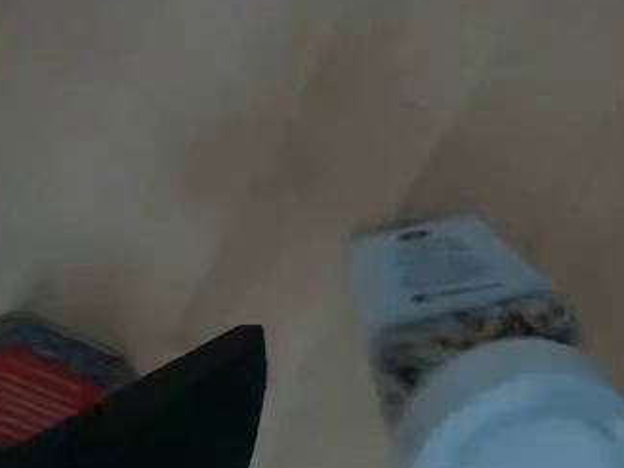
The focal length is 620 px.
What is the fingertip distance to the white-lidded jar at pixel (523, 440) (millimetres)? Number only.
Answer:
18
